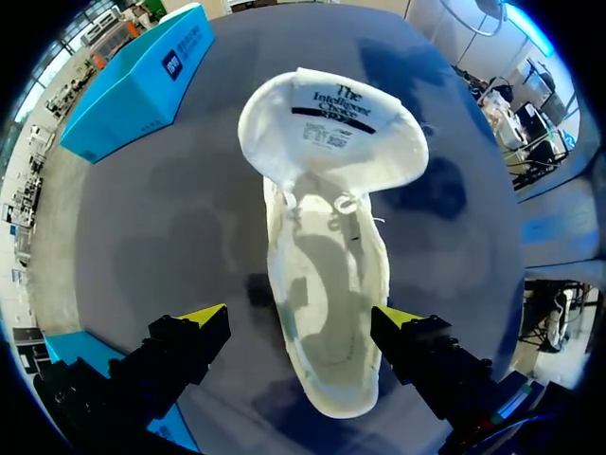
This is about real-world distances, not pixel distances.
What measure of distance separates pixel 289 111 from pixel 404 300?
0.731 feet

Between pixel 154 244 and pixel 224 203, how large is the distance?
12.3 centimetres

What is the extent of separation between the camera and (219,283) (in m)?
0.214

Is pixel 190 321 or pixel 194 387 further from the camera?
pixel 194 387

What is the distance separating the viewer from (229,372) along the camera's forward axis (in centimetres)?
19.5

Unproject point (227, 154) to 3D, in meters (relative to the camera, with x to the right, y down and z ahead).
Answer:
(-0.098, -0.103, 0.241)

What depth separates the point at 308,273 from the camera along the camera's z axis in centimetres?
20.5

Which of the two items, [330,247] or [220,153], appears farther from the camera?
[220,153]

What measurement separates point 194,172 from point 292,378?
0.293 m

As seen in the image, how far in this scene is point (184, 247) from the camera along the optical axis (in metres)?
0.223

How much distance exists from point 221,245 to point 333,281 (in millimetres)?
134

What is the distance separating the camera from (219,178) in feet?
0.774

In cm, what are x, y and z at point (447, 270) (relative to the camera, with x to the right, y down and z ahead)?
(18.8, 4.9, 20.4)

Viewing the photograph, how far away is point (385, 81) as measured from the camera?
25.7 cm

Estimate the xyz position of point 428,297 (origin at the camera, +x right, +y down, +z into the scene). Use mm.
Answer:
(156, 79, 200)

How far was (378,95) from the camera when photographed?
0.166 feet

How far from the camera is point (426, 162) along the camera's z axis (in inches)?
2.48

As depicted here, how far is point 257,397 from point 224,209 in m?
0.246

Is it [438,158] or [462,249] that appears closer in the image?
[462,249]

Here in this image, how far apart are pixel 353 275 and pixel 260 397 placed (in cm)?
19.7

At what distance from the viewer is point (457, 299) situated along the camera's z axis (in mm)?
196
